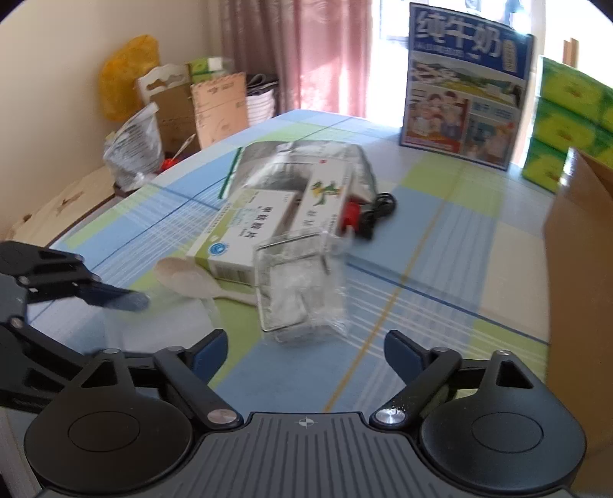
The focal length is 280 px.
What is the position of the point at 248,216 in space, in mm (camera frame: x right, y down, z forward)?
(-57, -48, 283)

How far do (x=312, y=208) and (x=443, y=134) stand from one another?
0.345 m

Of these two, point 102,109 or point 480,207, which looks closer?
point 480,207

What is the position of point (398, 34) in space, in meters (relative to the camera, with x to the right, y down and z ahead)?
(0.492, -1.210, 1.086)

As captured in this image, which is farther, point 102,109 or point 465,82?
point 102,109

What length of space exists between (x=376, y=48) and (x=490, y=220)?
1.275m

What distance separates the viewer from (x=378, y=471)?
41 mm

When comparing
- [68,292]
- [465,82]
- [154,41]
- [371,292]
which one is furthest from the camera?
[154,41]

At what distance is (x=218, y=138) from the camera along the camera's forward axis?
115.1 cm

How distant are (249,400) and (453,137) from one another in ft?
1.665

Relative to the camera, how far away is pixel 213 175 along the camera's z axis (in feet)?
1.349

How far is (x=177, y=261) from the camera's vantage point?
0.250m

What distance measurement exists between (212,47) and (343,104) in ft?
3.619

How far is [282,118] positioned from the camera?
61.6cm

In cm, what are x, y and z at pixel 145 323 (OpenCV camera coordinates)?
(-13.5, 4.9, 21.2)

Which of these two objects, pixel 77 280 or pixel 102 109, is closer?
pixel 77 280

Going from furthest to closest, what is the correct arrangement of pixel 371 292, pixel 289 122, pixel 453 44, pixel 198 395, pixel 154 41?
pixel 154 41, pixel 289 122, pixel 453 44, pixel 371 292, pixel 198 395

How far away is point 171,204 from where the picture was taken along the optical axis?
14.15 inches

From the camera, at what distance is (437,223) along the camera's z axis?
30.6 centimetres

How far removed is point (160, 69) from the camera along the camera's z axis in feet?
3.488

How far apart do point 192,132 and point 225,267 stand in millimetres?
1021

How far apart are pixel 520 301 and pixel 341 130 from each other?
0.467 meters

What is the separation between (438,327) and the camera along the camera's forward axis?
209 mm
